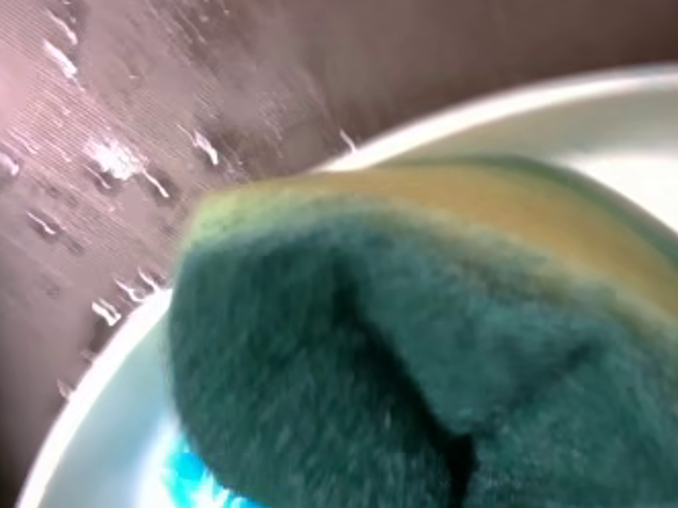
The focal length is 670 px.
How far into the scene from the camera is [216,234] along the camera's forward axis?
91 mm

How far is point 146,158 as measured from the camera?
101mm

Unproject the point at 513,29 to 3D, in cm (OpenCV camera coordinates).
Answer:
(2.4, -3.0, 9.0)

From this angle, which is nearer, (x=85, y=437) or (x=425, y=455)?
(x=425, y=455)

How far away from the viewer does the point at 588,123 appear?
0.271 ft

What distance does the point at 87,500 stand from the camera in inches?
4.24

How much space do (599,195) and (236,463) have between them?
6.0 centimetres

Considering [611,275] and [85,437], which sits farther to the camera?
[85,437]

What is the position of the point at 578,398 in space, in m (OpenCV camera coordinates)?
(0.031, 0.018, 0.081)

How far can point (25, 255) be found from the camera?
0.107 meters

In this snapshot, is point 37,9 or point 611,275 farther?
point 37,9

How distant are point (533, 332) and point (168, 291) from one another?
0.055 m

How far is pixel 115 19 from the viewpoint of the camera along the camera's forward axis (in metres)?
0.099

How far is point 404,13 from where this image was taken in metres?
0.092

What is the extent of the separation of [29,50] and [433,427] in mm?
78

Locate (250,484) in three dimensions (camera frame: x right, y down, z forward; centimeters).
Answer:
(-1.2, 3.1, 8.8)

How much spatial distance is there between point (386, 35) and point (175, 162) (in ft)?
0.115

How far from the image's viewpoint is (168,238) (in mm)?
103

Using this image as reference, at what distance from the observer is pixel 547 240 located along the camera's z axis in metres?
0.079

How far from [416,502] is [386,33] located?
0.205 ft
